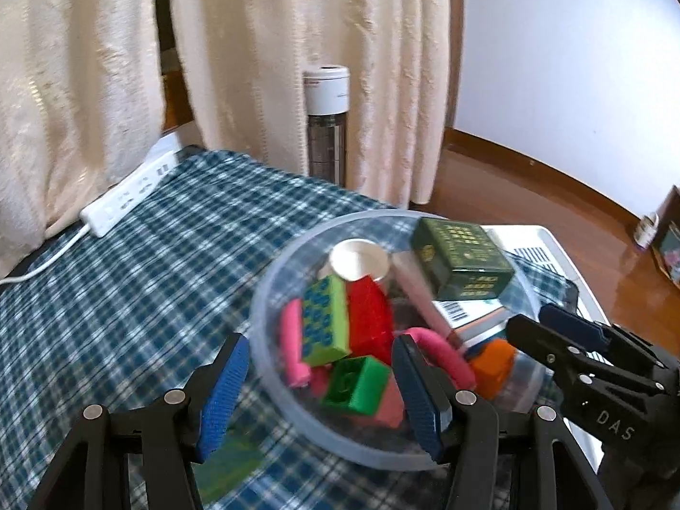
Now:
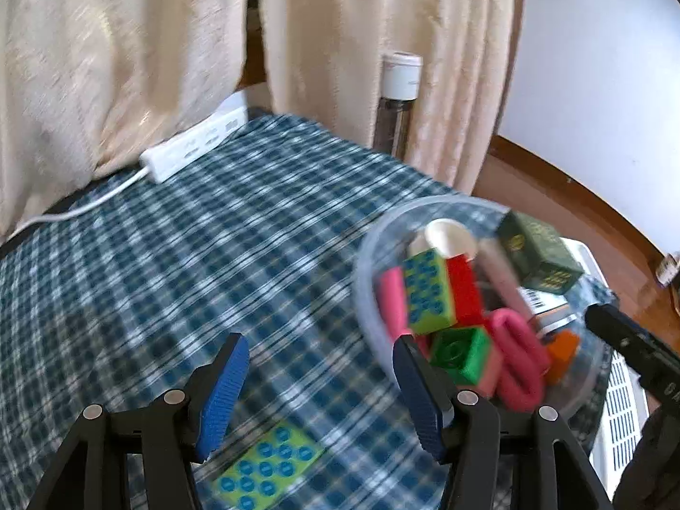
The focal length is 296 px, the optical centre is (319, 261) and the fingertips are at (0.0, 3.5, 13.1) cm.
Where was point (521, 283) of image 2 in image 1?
[436, 296]
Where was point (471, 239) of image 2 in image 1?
[383, 255]
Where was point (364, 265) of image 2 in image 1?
[261, 301]
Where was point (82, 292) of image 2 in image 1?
[42, 348]
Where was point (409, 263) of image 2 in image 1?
[308, 293]
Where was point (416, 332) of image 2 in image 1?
[310, 365]
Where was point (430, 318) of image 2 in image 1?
[321, 351]
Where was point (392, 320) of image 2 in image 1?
[289, 355]
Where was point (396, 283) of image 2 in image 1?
[295, 315]
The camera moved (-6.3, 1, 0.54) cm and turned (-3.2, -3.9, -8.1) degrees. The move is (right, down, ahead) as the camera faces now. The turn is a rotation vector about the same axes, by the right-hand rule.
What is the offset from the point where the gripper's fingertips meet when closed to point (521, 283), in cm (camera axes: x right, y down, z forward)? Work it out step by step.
Match in image 1: (436, 296)
Lens distortion: too large to triangulate
Estimated depth ≈ 19.1 cm
Right of the camera ≈ 15.7 cm
Down from the camera ≈ 1.7 cm
Offset = (right, down, depth) - fingertips = (15.7, 1.7, 19.1) - (0.0, 3.5, 13.1) = (15.7, -1.8, 6.0) cm
Between the fingers? no
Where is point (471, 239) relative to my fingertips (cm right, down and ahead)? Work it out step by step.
Match in image 1: (383, 255)
Lens distortion: too large to triangulate
Estimated depth ≈ 24.1 cm
Right of the camera ≈ 13.6 cm
Down from the camera ≈ -2.0 cm
Offset = (right, down, depth) - fingertips = (13.6, -2.0, 24.1) - (0.0, 3.5, 13.1) = (13.6, -5.5, 11.0) cm
Between the fingers? no
